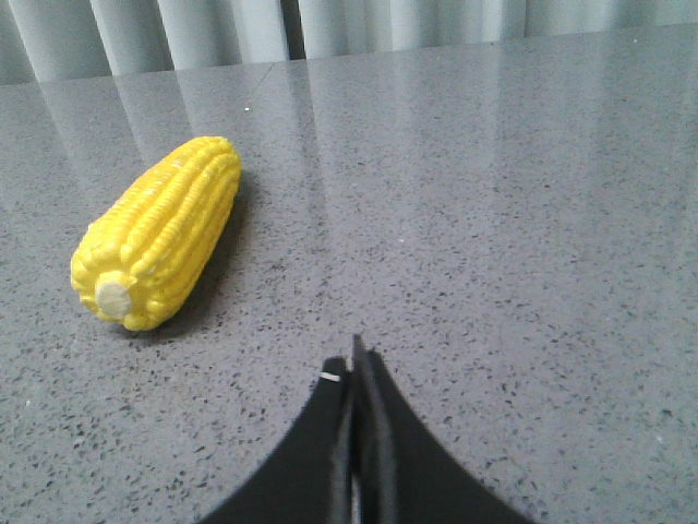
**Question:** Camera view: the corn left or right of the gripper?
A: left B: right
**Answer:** A: left

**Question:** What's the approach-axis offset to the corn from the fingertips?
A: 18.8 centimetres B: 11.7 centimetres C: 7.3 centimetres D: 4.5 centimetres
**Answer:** B: 11.7 centimetres

